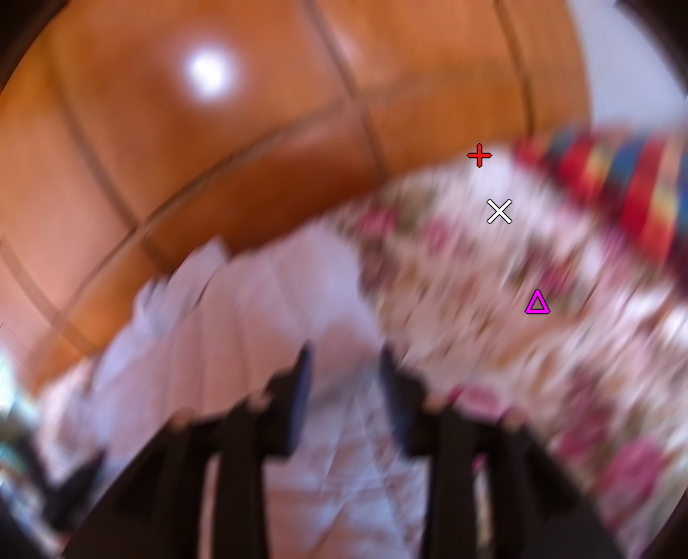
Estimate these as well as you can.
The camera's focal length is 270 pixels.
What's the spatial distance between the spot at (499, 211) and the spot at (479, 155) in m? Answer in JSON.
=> {"result_m": 0.159}
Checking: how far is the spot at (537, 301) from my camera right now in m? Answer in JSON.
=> {"result_m": 0.164}
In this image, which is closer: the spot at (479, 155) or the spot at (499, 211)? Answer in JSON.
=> {"result": "spot at (499, 211)"}
